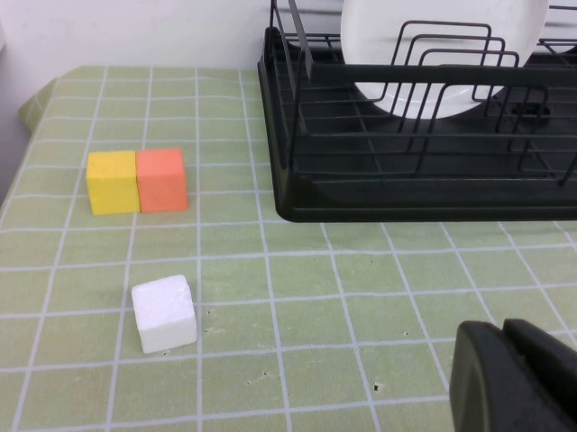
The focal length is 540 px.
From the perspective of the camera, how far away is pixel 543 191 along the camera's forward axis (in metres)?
0.47

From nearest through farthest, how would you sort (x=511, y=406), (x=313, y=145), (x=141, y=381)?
(x=511, y=406)
(x=141, y=381)
(x=313, y=145)

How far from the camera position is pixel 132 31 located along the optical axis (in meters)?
0.64

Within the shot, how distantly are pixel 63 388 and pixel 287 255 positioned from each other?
0.595 ft

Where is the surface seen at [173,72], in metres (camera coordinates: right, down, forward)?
(-0.135, -0.183, 0.660)

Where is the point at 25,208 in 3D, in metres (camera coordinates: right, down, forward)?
(-0.213, -0.012, 0.450)

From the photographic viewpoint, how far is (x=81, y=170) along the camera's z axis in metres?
0.50

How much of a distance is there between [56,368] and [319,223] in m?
0.23

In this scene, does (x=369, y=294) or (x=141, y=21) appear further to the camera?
(x=141, y=21)

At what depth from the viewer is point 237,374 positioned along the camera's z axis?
0.34 meters

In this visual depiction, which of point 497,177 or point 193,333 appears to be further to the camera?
point 497,177

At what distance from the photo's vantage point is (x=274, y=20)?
0.65 meters

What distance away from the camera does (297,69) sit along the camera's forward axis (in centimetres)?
40.8

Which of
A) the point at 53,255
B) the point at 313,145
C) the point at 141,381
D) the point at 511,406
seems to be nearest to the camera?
the point at 511,406

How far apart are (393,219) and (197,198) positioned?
169 millimetres

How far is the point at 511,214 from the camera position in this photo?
18.62 inches

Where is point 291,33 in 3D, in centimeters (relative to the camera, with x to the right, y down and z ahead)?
(0.8, -23.0, 66.2)

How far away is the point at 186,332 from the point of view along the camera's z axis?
0.34 meters

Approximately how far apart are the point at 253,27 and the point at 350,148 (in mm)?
244

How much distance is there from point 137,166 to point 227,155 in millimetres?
113

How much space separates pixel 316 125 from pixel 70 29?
1.049 feet

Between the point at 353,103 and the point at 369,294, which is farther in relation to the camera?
the point at 353,103

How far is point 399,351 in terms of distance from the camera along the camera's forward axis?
36.2 centimetres
